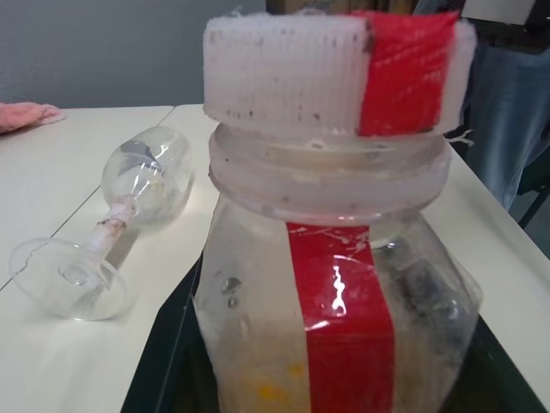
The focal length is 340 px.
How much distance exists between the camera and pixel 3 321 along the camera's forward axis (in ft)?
0.732

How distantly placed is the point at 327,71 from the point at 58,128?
0.594 metres

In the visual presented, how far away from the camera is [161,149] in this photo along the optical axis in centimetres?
29.5

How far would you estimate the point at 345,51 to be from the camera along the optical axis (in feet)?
0.205

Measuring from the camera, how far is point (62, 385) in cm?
18.5

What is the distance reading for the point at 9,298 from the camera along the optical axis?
23.9 centimetres

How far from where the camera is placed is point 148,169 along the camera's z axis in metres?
0.281

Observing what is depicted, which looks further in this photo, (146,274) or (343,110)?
(146,274)

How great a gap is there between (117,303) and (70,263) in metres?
0.042

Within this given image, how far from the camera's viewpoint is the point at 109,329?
0.213 meters

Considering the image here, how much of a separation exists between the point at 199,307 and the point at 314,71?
50 mm

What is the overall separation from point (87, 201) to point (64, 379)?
7.81 inches

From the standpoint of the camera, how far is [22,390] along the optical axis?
184 mm

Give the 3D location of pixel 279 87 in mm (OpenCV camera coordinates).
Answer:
(1, -24, 67)

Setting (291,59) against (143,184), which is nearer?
(291,59)

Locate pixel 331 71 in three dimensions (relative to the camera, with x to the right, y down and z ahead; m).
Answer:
(0.010, -0.026, 0.064)

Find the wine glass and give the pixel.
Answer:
(104,232)

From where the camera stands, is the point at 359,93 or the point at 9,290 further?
the point at 9,290
